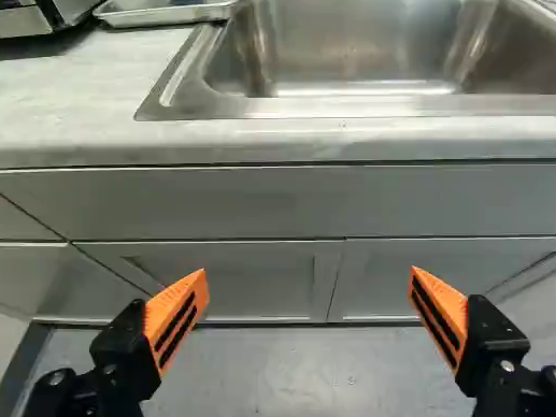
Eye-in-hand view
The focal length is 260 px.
Of point 456,140 and point 299,60, the one in front from the camera's view is point 456,140.
Measured in 3D, the distance from point 525,112 to point 161,26 is 21.4 inches.
The estimated depth of point 226,256 from the camera is 18.6 inches.
distance from point 198,261 to point 456,140 is roughly 17.6 inches
Of point 525,112 and point 198,261, the lower depth value goes to point 525,112.
Point 161,26 lies at roughly 18.2 inches from the camera.
From the lens, point 193,19 is about 17.6 inches away.
